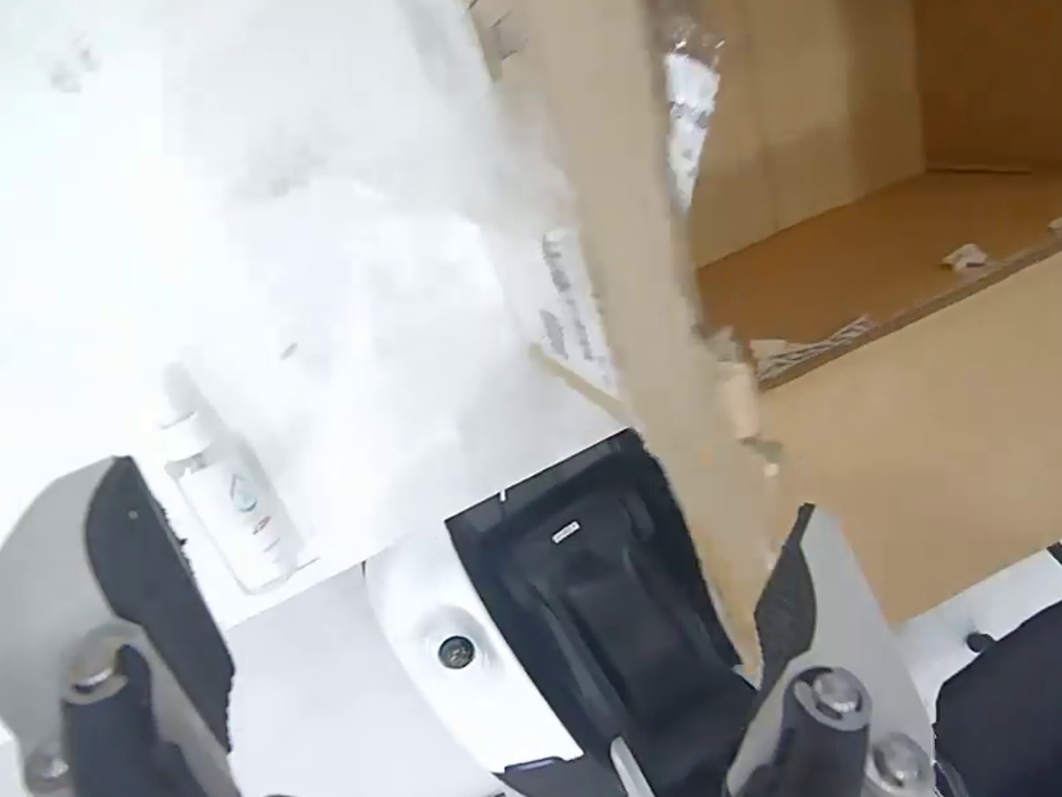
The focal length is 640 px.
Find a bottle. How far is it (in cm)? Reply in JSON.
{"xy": [220, 481], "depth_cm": 35.7}
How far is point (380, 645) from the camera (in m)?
1.228
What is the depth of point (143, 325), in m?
0.345
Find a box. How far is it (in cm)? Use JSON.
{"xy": [997, 9], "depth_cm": 31.8}
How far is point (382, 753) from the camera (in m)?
1.330
